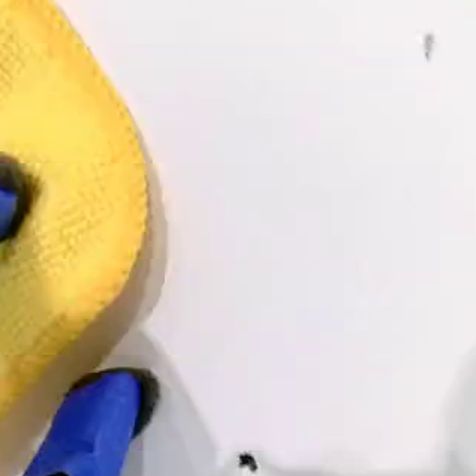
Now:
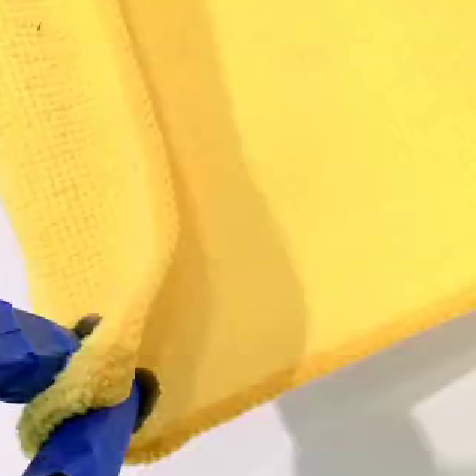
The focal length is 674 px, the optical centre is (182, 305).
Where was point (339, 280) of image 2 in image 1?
out of view
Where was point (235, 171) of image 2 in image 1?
out of view
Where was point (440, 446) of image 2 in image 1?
out of view
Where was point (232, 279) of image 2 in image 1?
out of view
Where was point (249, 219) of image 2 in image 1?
out of view
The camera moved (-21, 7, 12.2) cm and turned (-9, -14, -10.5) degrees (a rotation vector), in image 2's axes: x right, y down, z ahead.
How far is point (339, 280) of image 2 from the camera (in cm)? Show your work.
In image 1: out of view, so can't triangulate
Estimated depth ≈ 16.1 cm
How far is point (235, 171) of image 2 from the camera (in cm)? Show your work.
In image 1: out of view, so can't triangulate
Estimated depth ≈ 17.4 cm
